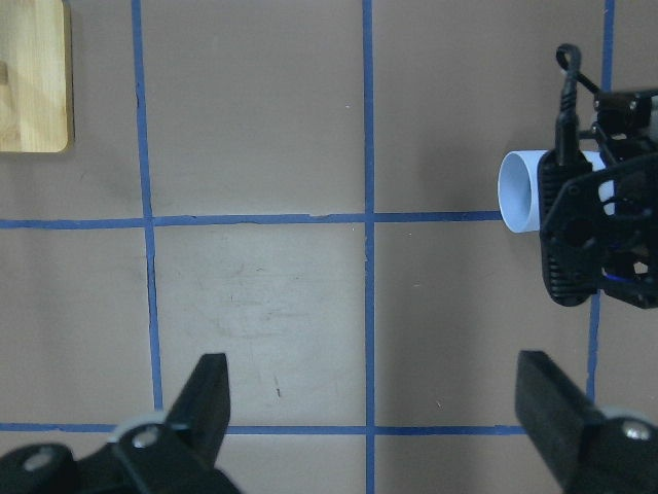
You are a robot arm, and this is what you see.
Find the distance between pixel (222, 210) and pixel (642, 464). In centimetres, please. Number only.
47.4

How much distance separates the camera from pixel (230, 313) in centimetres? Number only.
53.2

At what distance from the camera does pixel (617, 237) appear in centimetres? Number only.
24.8

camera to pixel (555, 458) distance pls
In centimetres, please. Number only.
11.7

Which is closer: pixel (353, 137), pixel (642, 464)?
pixel (642, 464)

